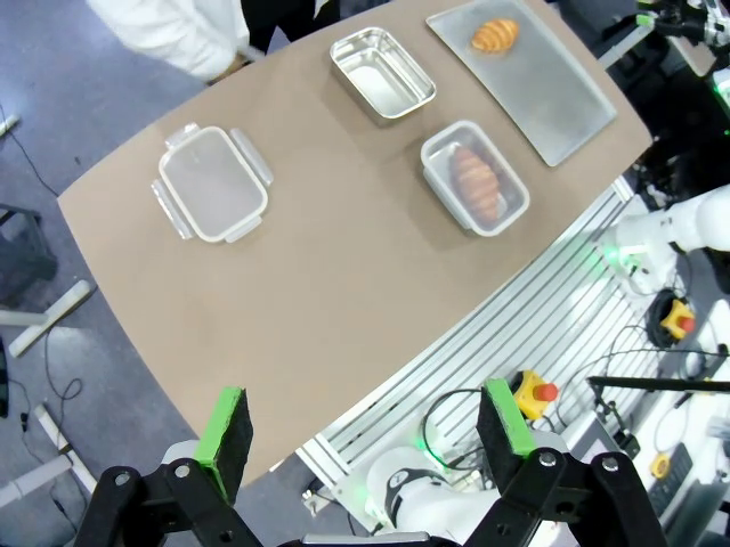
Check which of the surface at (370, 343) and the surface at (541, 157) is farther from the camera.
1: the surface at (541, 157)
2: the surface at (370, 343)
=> 1
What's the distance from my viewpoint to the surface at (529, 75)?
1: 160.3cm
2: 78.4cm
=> 2
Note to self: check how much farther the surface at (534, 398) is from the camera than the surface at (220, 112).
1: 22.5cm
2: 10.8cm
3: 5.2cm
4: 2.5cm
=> 2
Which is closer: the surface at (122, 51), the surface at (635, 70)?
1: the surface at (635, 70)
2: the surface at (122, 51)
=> 2
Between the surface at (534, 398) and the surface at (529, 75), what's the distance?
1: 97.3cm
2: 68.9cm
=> 2
